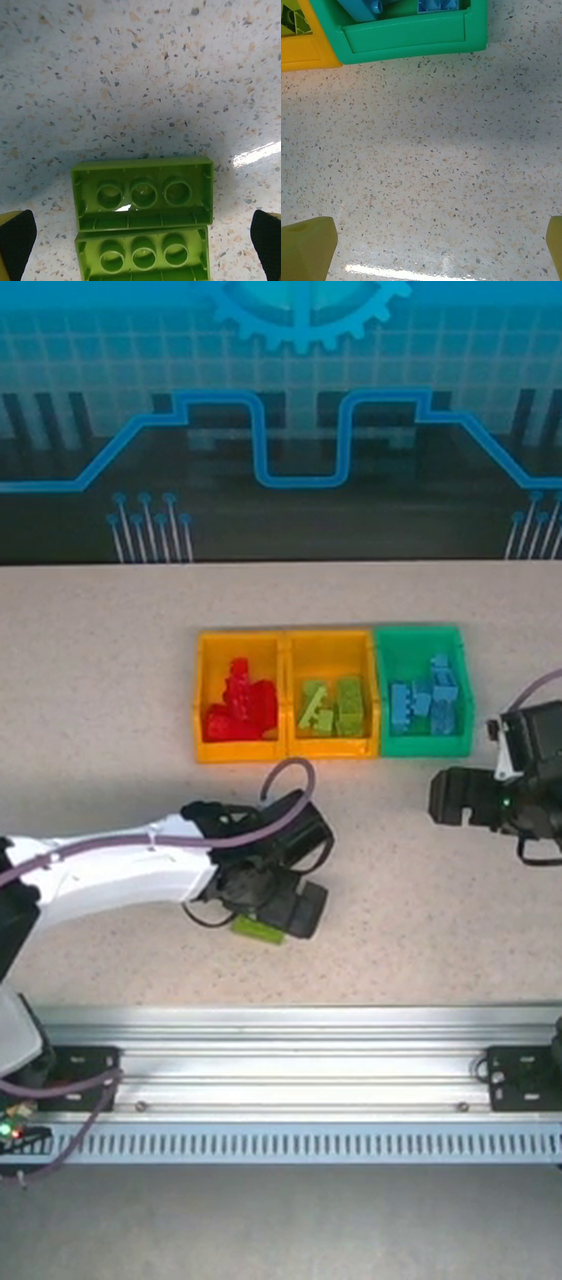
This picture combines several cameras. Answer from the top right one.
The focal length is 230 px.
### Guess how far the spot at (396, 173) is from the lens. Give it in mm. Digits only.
208

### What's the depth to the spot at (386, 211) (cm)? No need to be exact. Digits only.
21

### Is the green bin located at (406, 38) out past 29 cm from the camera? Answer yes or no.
no

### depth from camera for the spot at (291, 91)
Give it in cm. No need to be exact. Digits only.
25

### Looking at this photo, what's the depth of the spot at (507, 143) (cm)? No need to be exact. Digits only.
18

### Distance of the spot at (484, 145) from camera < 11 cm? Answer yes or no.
no

